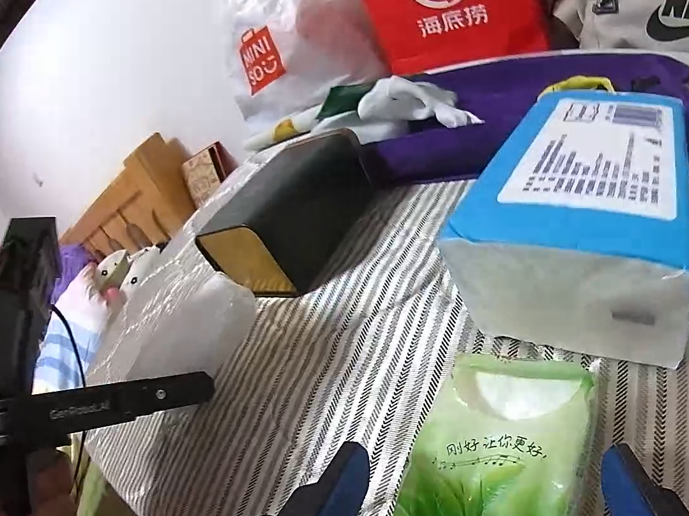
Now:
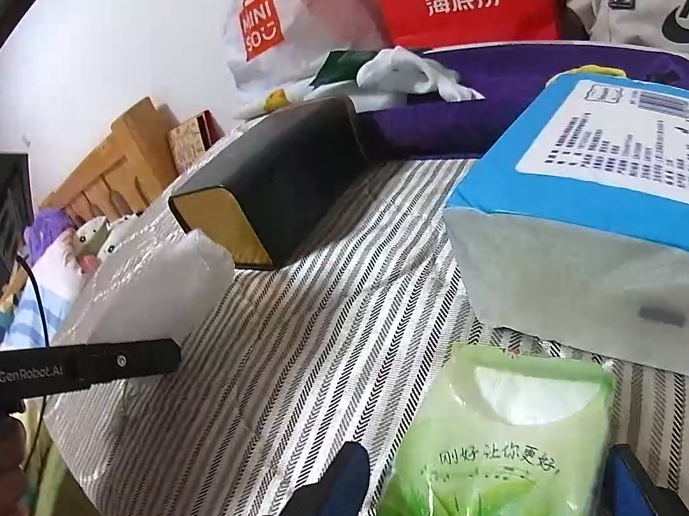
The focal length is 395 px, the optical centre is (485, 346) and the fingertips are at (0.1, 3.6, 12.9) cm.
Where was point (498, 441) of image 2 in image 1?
[494, 434]
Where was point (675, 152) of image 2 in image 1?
[642, 166]
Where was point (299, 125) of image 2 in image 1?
[310, 162]
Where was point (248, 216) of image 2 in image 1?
[270, 250]
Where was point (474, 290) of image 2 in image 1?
[472, 307]
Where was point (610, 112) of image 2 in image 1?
[585, 131]
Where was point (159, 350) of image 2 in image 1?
[194, 382]
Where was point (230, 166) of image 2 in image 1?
[249, 204]
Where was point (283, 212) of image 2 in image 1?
[302, 243]
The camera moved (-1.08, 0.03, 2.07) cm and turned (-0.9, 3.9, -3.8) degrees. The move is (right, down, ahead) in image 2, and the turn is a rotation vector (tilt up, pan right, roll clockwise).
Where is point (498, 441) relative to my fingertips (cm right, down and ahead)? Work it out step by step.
Match in image 1: (494, 434)
Lens distortion: small
Corrected for the turn = (494, 434) rotated by (0.9, -3.9, 3.8) degrees = (461, 427)
Parallax in x = 461 - 498 = -37 px
Pixels from centre = 461 - 485 = -24 px
Depth = (focal length · move right - pixels from centre · move ahead) / parallax = (395 · (-1.08) - (-24) · 2.07) / (-37) = (-426.6 - (-49.68)) / (-37) = -376.92 / (-37) = 10.2 cm
Right of the camera = (x - centre x) · depth / focal length = (498 - 485) · 10.2 / 395 = 0.3 cm
Down from the camera = (y - centre y) · depth / focal length = (441 - 346) · 10.2 / 395 = 2.5 cm
Offset = (right, down, depth) - fingertips = (0.3, 2.5, 10.2) - (0.1, 3.6, 12.9) = (0.2, -1.1, -2.7) cm
Would the fingertips close on that exact spot? maybe
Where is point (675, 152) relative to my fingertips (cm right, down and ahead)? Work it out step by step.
Match in image 1: (642, 166)
Lens distortion: too large to triangulate
Depth ≈ 11.6 cm
Right of the camera ≈ 6.7 cm
Down from the camera ≈ -6.9 cm
Offset = (right, down, depth) - fingertips = (6.7, -6.9, 11.6) - (0.1, 3.6, 12.9) = (6.6, -10.5, -1.3) cm
Would the fingertips close on that exact spot? no
